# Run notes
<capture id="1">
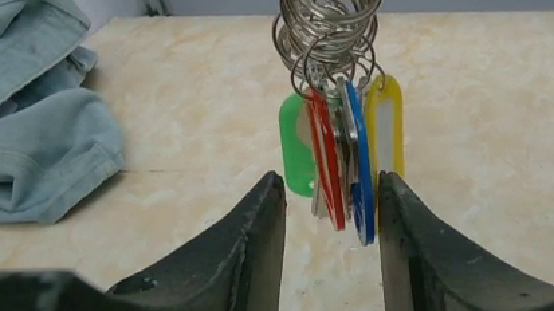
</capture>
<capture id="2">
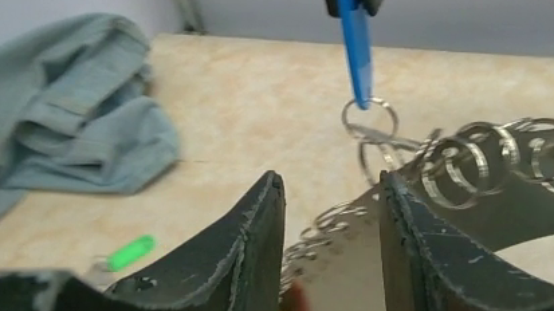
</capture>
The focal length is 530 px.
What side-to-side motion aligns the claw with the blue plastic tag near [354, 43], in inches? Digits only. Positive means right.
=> 0.2
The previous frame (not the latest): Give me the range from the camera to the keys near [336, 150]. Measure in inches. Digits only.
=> 5.3
